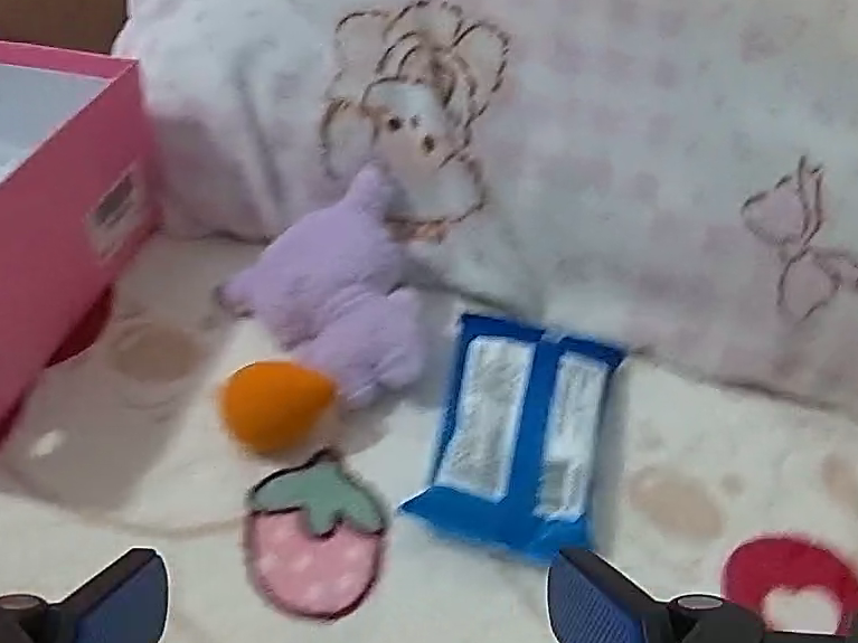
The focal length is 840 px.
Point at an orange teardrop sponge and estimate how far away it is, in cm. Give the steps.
Position in the image: (274, 407)
Edges: (235, 442), (309, 368)
Size in pixels = sqrt((309 - 235)^2 + (442 - 368)^2) = 105 px
Actual size ≈ 4.7 cm
Distance = focal length * actual size / size in pixels = 840 * 4.7 / 105 = 37.6 cm
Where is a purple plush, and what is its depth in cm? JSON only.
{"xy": [350, 295], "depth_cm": 39.5}
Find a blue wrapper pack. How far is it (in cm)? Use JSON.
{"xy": [519, 435], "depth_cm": 36.6}
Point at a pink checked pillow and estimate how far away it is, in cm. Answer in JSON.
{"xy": [643, 47], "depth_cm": 37.0}
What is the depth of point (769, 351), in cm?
38.5
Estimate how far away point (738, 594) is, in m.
0.33
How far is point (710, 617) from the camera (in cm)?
9.2
